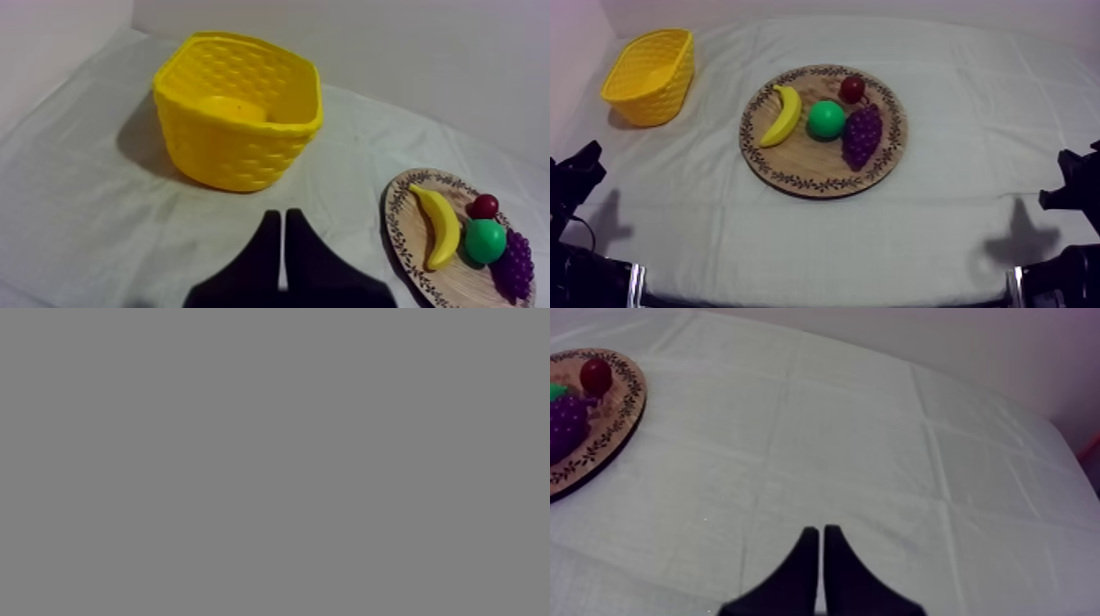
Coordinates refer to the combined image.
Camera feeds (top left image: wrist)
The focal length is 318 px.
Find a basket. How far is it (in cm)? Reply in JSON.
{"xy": [228, 151], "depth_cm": 32.1}
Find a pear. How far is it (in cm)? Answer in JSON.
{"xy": [485, 239], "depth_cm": 36.9}
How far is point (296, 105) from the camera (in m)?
0.453
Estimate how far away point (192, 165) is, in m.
0.346
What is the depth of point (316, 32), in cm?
62.7
